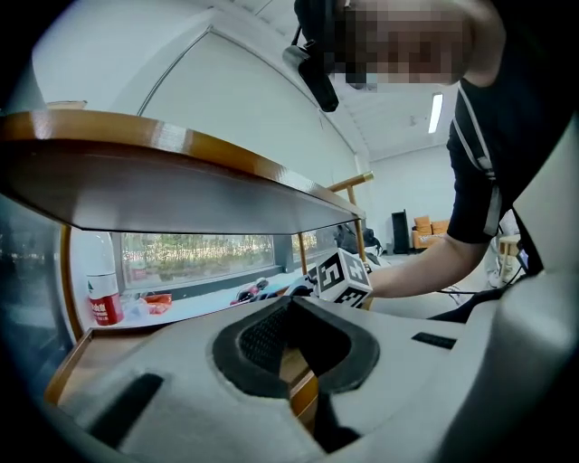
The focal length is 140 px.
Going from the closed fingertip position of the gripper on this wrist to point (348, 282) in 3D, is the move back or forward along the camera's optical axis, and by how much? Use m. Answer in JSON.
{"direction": "forward", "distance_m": 0.057}

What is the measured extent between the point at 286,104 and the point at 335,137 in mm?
1268

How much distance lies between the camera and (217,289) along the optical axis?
23.82 inches

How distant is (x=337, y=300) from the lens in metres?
0.178

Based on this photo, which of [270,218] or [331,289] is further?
[270,218]

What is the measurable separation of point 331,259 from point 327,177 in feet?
4.830

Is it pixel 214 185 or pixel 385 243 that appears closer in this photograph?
pixel 214 185

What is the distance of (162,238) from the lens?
517 millimetres

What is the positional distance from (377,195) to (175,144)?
168.69 inches

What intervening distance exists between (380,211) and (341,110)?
2.657 m

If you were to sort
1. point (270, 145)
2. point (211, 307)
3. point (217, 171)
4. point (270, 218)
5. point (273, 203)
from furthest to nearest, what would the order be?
point (270, 145)
point (211, 307)
point (270, 218)
point (273, 203)
point (217, 171)

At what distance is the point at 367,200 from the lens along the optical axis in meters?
2.940

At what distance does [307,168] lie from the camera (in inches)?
46.80

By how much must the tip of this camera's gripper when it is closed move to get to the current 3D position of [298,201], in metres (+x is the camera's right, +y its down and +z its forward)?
(0.003, -0.089, 0.054)

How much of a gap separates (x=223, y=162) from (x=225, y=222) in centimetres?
16.5

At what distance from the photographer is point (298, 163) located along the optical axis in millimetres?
1089

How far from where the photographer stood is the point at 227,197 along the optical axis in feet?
0.408

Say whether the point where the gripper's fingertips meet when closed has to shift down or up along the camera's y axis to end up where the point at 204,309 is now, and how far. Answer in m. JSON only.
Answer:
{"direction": "down", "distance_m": 0.239}

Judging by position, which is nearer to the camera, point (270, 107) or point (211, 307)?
point (211, 307)

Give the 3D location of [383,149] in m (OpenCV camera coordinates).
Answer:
(2.746, -2.376, 3.231)

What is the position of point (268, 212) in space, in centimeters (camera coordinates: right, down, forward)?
(-3.2, -2.6, 19.7)

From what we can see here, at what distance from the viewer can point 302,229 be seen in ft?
1.455

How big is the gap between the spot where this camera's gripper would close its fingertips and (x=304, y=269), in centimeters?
46.6

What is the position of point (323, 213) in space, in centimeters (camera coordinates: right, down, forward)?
(6.4, -3.1, 25.4)

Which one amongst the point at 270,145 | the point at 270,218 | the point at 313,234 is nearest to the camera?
the point at 270,218

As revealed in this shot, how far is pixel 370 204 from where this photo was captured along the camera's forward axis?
305.7cm

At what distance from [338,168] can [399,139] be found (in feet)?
9.110
